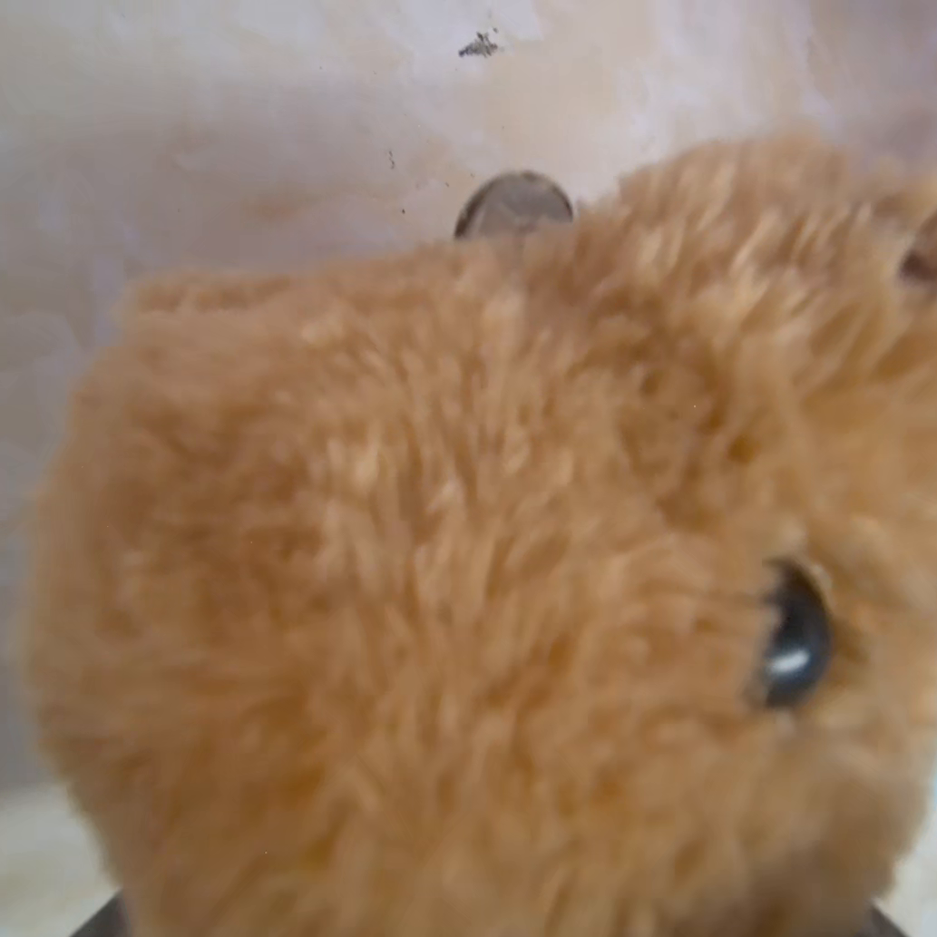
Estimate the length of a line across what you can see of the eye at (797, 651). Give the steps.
Real size: about 1.1 cm
Edge pixels: (790, 705), (808, 582)
Size in the image = sqrt((808 - 790)^2 + (705 - 582)^2) = 124 px
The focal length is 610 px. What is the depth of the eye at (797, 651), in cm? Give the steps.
Distance = focal length * real size / size in the image = 610 * 1.1 / 124 = 5.4 cm
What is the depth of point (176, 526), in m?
0.055
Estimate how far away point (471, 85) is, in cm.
18.8
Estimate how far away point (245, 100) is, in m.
0.166
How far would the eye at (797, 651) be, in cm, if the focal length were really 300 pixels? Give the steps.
Distance = focal length * real size / size in the image = 300 * 1.1 / 124 = 2.7 cm
